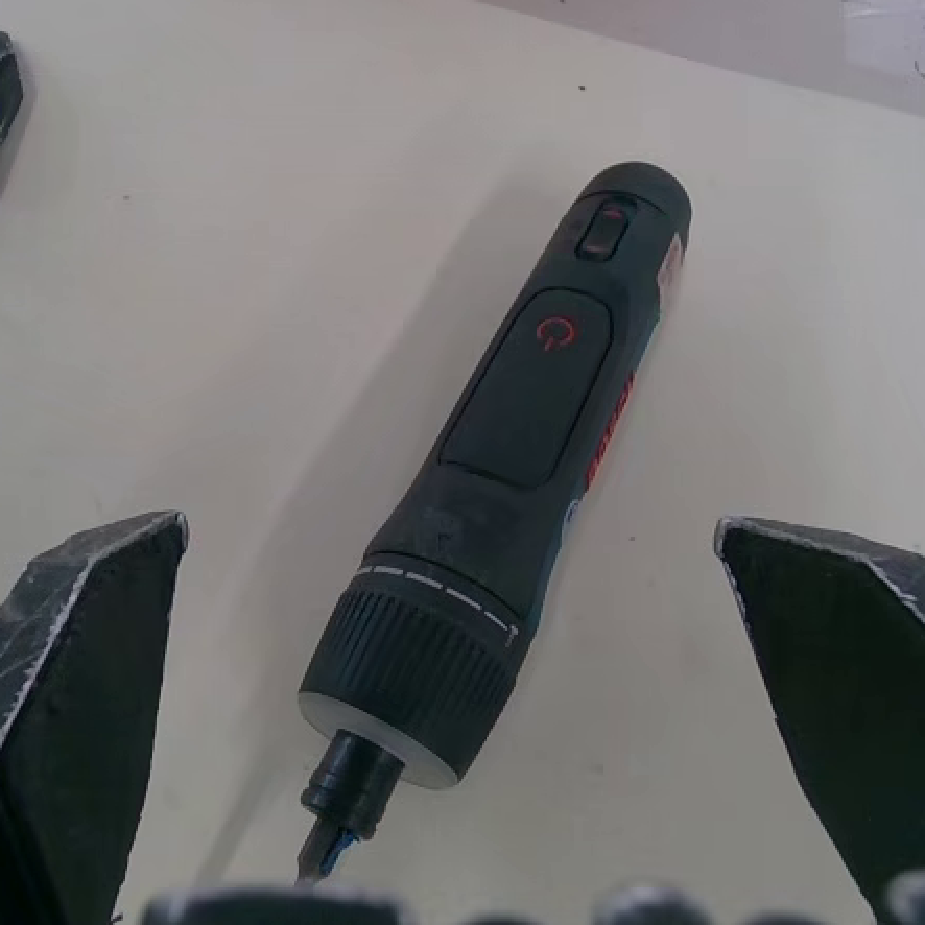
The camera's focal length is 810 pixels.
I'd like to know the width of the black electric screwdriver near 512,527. 2.9 centimetres
